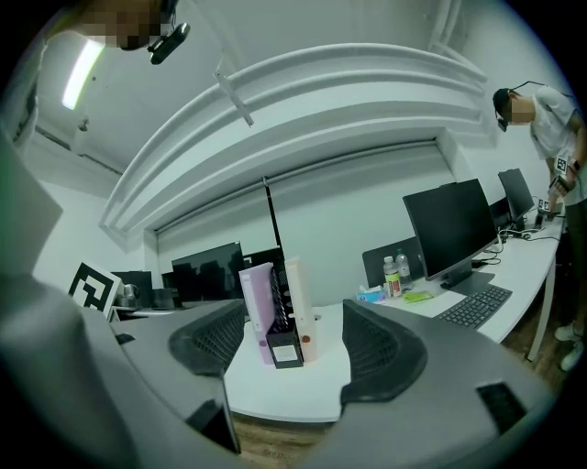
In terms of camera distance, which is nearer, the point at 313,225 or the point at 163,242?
the point at 313,225

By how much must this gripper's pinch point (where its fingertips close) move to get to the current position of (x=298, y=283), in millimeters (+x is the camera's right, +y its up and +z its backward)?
(25, -86, -258)

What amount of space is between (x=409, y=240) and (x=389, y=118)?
1012mm

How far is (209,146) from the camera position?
89.1 centimetres

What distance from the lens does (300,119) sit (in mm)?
857

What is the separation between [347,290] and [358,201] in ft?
2.205

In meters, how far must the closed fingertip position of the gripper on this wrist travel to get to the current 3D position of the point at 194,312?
0.066

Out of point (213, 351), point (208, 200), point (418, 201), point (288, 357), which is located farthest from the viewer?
point (208, 200)

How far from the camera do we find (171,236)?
1390 mm

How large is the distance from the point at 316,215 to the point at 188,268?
38.13 inches

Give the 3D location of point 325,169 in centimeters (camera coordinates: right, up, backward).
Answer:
(27.4, 52.1, -106.8)

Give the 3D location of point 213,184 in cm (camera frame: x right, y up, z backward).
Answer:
(-67.0, 41.2, -105.2)

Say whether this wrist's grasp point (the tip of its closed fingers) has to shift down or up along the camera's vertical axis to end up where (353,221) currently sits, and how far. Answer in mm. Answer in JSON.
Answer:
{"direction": "up", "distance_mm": 140}

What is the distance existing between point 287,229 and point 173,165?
3.830ft

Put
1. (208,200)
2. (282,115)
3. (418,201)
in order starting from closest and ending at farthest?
(418,201) → (282,115) → (208,200)

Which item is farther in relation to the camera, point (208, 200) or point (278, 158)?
point (208, 200)

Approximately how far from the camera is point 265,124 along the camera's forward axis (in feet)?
2.786

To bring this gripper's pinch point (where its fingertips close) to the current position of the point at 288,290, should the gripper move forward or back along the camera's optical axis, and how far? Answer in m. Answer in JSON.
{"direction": "forward", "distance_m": 0.474}

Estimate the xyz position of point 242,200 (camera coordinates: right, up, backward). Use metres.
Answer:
(-0.450, 0.299, -1.206)

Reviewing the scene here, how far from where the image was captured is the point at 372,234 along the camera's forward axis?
93.4 cm

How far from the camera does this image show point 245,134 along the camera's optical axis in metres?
0.890

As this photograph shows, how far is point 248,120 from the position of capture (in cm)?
75.4

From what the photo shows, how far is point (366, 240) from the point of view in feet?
3.084

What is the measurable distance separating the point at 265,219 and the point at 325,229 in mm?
493

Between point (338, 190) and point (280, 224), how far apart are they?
1.761ft

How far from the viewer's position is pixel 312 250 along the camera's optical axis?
1023mm
